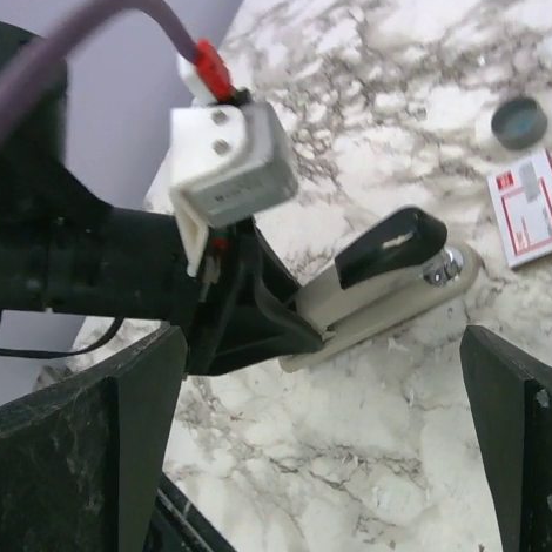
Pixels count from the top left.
The dark disc @ [519, 121] is roughly 31 mm across.
From the viewpoint of this photo, the dark disc @ [519, 121] is 320 mm away.
